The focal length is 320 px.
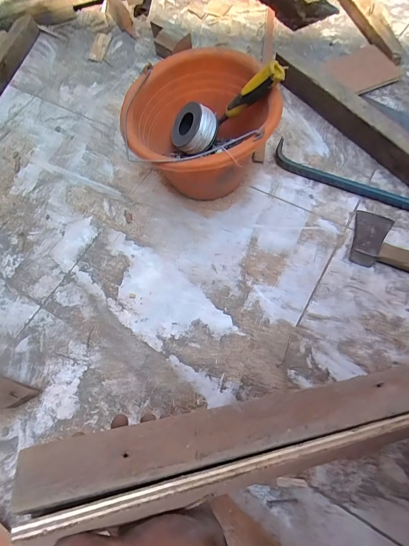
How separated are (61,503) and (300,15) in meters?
1.053

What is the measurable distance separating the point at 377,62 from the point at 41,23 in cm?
88.4

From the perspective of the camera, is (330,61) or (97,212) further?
(330,61)

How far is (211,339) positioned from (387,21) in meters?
0.788

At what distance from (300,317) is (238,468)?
0.318 meters

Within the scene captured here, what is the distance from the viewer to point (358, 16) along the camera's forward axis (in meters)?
0.737

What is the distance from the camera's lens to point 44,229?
625 millimetres

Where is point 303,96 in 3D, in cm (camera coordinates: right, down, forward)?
(21.1, -37.5, 67.3)

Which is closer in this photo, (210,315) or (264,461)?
(264,461)

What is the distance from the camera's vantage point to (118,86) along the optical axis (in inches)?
30.37

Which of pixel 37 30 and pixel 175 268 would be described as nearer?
pixel 175 268

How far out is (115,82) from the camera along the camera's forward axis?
0.780 metres

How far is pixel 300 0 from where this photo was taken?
0.745 m

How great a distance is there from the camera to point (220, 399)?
18.72 inches

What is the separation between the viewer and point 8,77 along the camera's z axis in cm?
80.3

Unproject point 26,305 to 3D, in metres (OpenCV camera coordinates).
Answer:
(-0.318, 0.057, 0.563)

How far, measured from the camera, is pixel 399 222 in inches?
21.80

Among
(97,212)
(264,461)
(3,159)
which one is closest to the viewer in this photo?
(264,461)

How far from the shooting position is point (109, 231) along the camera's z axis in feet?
2.002

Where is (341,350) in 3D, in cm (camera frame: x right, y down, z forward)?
(21.1, 11.9, 48.6)

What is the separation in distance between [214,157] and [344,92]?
0.322 m

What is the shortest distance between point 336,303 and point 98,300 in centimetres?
40.2

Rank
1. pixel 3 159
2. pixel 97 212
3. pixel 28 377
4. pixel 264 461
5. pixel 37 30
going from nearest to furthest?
pixel 264 461 < pixel 28 377 < pixel 97 212 < pixel 3 159 < pixel 37 30
